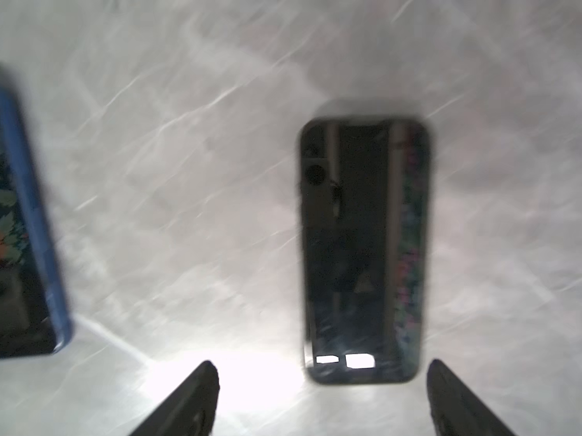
The sideways correction needed to align the end effector with the phone near x=362, y=157 is 28 mm to the right.
The gripper's vertical error to the phone near x=362, y=157, expressed in its own frame, is 53 mm up.
To be level with the phone near x=362, y=157, the gripper must still advance 86 mm.
